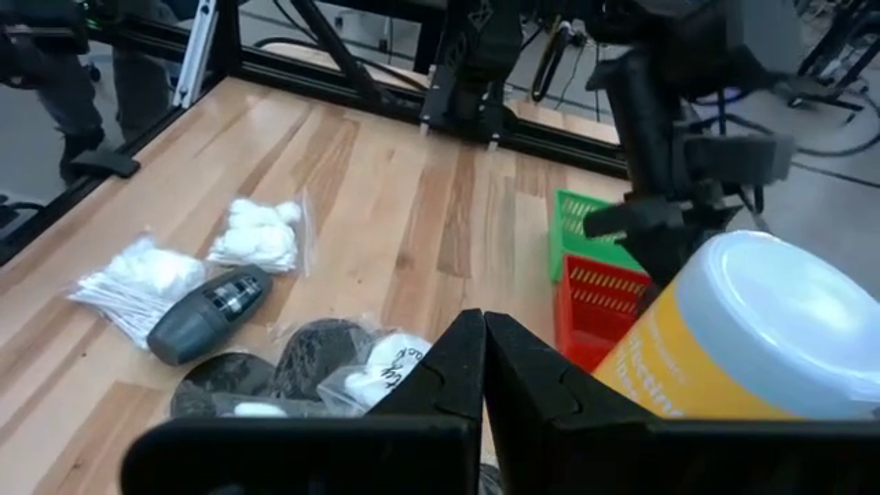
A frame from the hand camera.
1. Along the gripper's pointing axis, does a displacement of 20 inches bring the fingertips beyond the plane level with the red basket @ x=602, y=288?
yes
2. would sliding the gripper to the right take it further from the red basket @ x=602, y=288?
no
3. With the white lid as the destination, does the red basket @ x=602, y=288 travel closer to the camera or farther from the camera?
closer
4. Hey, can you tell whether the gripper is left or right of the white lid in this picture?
left
